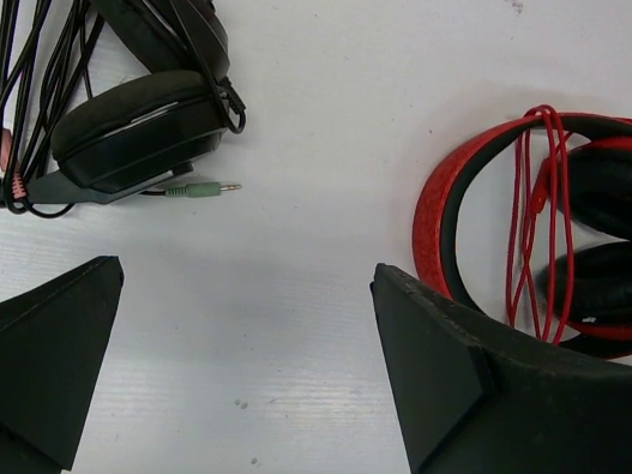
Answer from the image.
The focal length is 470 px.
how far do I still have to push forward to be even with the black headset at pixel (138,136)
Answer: About 7.9 cm.
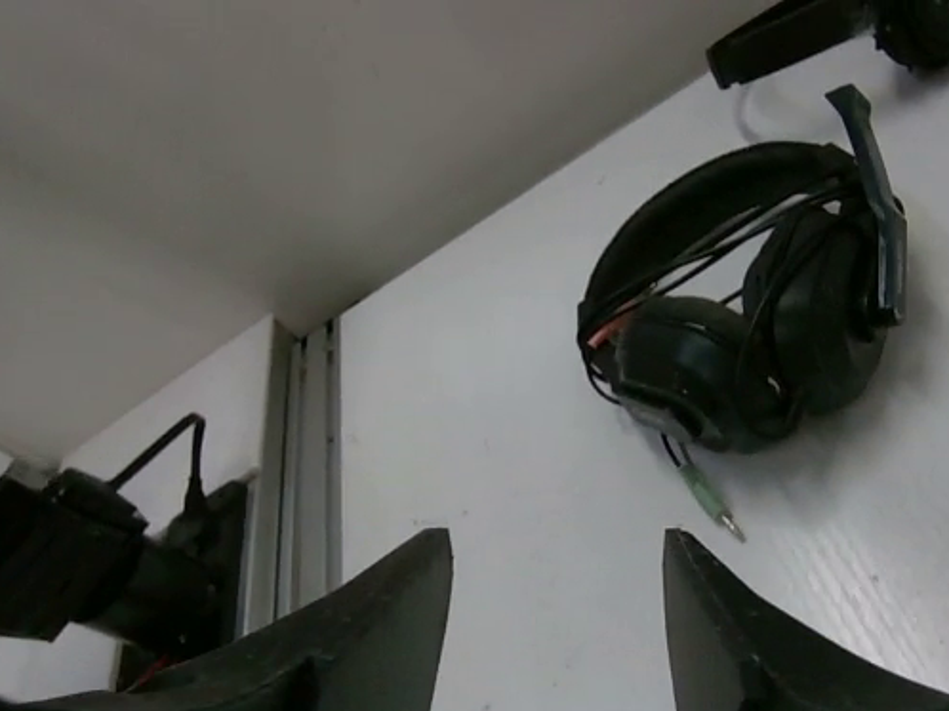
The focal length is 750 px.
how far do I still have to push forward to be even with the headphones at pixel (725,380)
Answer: About 13.0 cm.
